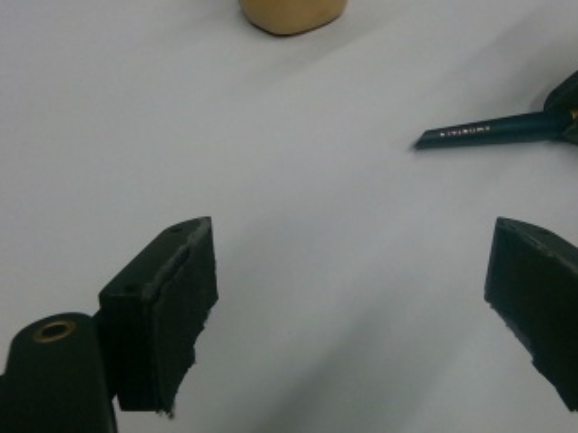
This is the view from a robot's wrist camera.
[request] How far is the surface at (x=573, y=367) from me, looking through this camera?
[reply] It's roughly 2.7 inches from the lens.
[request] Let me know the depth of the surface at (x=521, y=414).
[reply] 5.9 inches from the camera.
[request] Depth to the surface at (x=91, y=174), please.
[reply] Roughly 8.4 inches.
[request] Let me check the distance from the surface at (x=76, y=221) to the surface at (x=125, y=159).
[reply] Somewhere around 1.7 inches.
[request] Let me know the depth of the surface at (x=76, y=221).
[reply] Its depth is about 7.8 inches.
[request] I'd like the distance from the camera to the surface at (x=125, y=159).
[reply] Maybe 8.6 inches.
